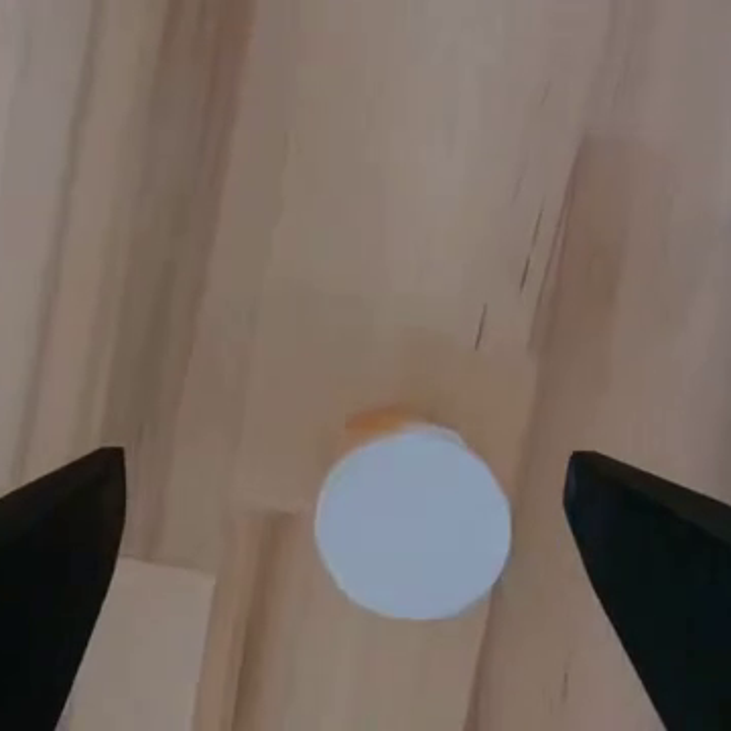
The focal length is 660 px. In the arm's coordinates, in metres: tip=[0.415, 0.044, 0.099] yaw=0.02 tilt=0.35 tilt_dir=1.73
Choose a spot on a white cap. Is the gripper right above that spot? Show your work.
White cap: at (411, 518)
Spot straight below the gripper: (355, 456)
Gap right in the image: about 0.013 m
Gap up in the image: about -0.014 m
Image right, in the arm's axes = (cos(yaw), sin(yaw)) = (cos(0.02), sin(0.02)) = (1.000, 0.020)
Image up, in the arm's axes = (-sin(yaw), cos(yaw)) = (-0.020, 1.000)
Move = gap right * image right + gap up * image up = 0.013 * (1.000, 0.020) + (-0.014) * (-0.020, 1.000) = (0.013, -0.014) m
Goal = tip + move = (0.415, 0.044) + (0.013, -0.014) = (0.428, 0.030) m
Distance to move = sqrt(0.013^2 + (-0.014)^2) = 0.019 m
Lined up (within 0.02 m)? 0.019 < 0.02, so yes
